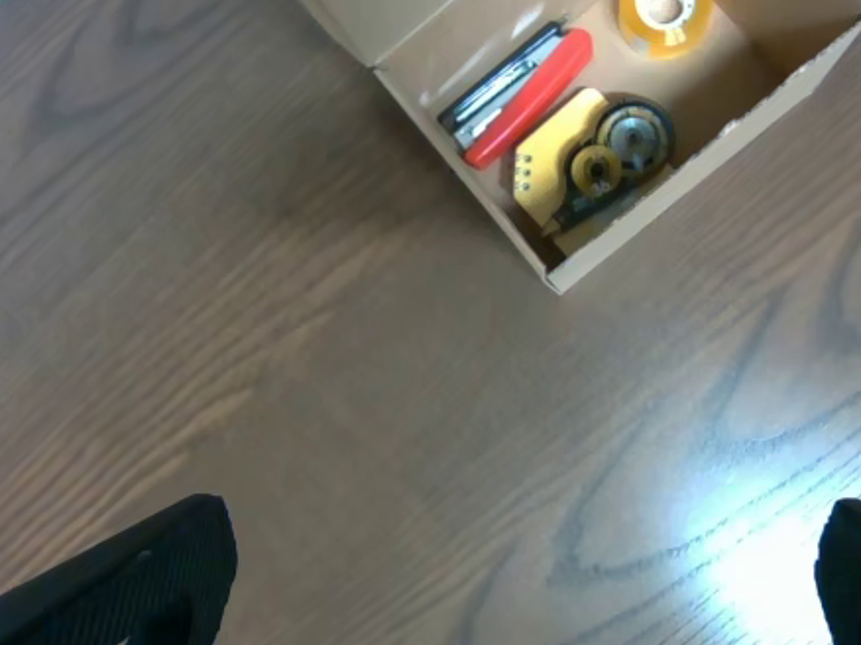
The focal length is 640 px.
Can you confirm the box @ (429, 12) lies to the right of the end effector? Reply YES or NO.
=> NO
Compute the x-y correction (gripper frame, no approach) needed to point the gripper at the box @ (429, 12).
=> left: 4.3 centimeters and up: 6.4 centimeters
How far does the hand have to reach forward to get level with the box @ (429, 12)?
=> 26.7 centimeters
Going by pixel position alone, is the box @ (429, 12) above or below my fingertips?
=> above
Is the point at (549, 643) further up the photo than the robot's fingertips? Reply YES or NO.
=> NO
